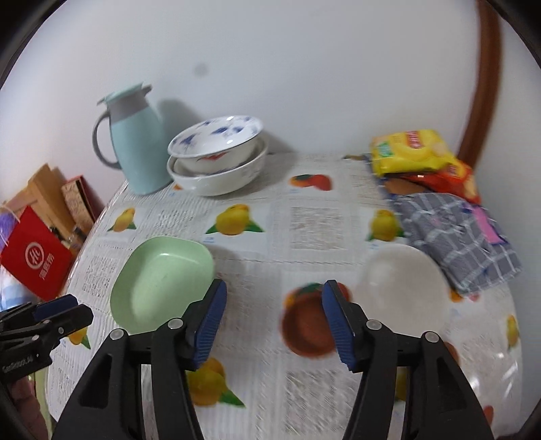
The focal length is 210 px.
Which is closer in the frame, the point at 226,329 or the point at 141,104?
the point at 226,329

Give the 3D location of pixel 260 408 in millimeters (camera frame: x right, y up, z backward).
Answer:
(-15, -185, -159)

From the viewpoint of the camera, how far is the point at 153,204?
368 millimetres

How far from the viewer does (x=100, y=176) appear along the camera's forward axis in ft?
1.647

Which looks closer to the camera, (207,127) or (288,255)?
(288,255)

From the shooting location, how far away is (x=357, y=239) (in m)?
0.295

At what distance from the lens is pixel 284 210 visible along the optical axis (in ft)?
1.098

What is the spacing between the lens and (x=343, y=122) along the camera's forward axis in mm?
414

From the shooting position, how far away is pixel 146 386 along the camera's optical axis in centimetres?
16.1

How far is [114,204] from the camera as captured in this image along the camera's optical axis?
0.382 meters

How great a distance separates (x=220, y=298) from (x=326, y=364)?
0.164 metres

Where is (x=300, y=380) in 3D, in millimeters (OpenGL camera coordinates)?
(27, -159, -178)

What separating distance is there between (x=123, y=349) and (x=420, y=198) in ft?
1.294

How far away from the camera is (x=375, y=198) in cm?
35.6

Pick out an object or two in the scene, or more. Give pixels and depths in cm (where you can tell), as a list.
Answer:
- white bowl (402, 291): 21.3 cm
- checked cloth (456, 237)
- brown bowl (307, 325): 21.0 cm
- plate (162, 281): 24.8 cm

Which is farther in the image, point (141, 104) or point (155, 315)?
point (141, 104)

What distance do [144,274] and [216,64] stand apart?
0.419 meters

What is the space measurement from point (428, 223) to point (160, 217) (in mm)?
447
